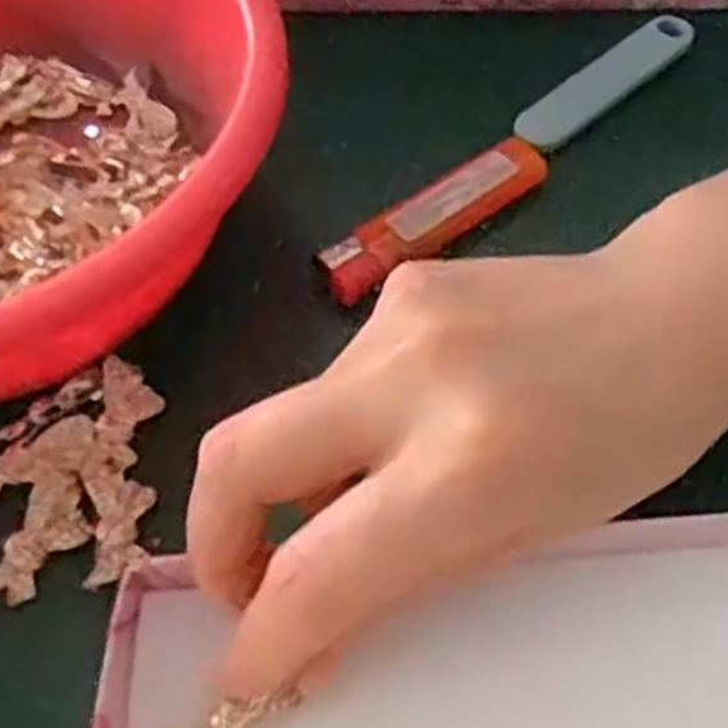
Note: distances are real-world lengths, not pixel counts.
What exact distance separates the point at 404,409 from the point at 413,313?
0.077ft

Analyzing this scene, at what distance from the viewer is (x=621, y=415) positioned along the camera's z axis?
20.4 cm

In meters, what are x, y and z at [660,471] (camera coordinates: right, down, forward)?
(0.064, 0.023, 0.217)

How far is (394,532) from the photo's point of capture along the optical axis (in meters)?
0.191

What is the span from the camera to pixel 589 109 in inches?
13.66

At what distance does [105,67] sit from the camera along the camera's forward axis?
0.350 m

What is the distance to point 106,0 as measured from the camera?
33.1 centimetres

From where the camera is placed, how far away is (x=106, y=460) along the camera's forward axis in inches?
10.61

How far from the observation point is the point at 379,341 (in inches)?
8.01

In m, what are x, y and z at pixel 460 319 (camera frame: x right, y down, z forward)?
(0.020, -0.009, 0.202)

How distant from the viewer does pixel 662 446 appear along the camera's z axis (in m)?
0.215

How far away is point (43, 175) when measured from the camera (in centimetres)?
31.0

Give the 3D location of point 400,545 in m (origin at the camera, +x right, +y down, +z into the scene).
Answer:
(0.007, 0.033, 0.192)

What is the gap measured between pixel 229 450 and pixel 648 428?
87 mm
